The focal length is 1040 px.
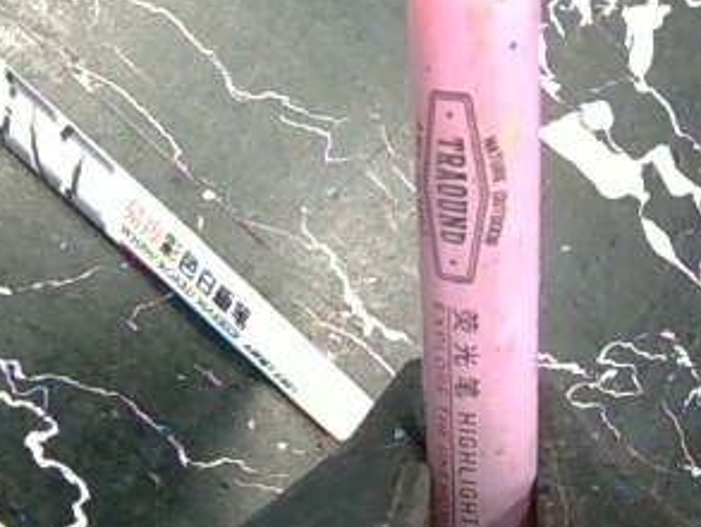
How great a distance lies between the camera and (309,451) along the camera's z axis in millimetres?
210

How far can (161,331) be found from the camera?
0.200 meters

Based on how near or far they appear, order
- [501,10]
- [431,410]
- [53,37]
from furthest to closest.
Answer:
[53,37]
[431,410]
[501,10]

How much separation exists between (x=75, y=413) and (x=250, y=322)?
0.114 ft

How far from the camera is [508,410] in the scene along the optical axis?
97 mm

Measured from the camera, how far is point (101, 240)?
196 mm

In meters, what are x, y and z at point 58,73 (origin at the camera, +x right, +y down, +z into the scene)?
(-0.051, -0.034, 0.193)

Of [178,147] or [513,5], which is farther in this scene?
[178,147]

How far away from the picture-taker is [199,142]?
20.1 centimetres

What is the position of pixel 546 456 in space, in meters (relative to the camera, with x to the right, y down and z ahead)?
(0.021, 0.020, 0.105)

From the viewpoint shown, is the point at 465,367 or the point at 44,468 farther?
the point at 44,468

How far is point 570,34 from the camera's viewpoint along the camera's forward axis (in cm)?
22.7

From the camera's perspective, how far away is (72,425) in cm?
19.5

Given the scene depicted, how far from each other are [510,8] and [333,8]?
13.2 centimetres

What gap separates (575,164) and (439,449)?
139 millimetres

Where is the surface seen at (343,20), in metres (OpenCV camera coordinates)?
(-0.001, -0.048, 0.209)

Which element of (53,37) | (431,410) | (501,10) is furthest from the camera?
(53,37)

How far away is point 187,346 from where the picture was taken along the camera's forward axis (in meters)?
0.201

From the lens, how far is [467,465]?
9.9cm

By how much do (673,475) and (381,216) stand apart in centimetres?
9.6

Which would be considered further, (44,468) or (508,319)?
(44,468)

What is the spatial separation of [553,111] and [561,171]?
0.044ft

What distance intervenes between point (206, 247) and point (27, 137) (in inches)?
1.38
